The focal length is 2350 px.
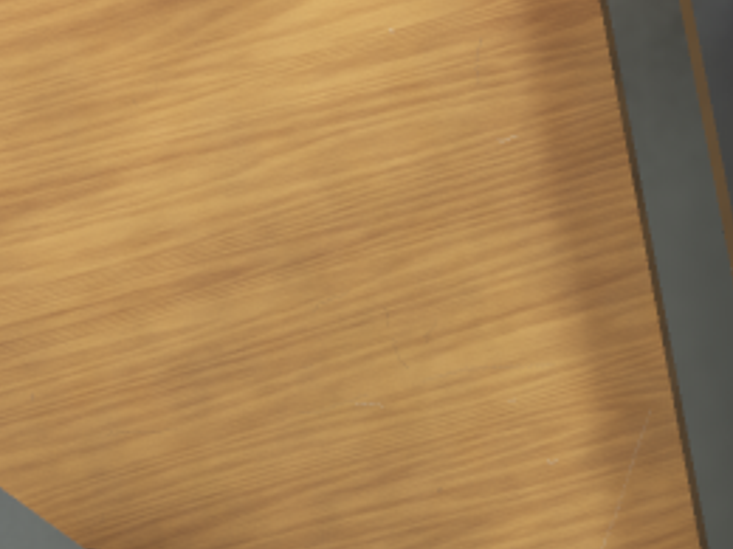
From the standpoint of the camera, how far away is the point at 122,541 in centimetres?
73.8

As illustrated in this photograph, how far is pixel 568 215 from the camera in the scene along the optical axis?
2.489 feet

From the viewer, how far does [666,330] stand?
0.739 m

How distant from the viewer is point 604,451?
744 mm

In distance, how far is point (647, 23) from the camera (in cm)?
75.5
